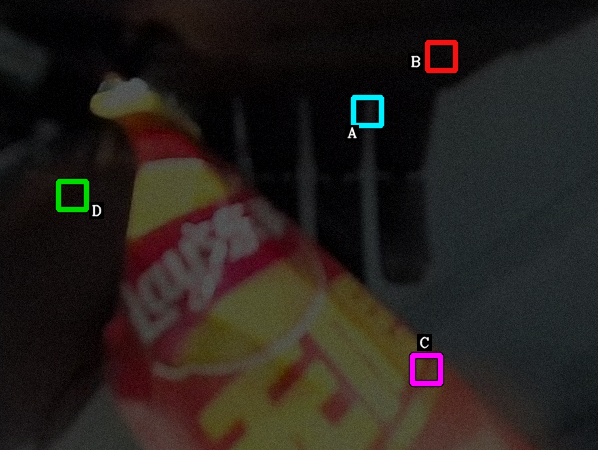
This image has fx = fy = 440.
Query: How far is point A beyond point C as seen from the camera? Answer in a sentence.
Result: Depth-wise, point A exceeds point C by 24 mm.
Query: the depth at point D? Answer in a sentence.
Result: In camera coordinates, point D has a depth of 68 mm.
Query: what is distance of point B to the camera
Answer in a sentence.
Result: The camera sees point B at a depth of 63 mm.
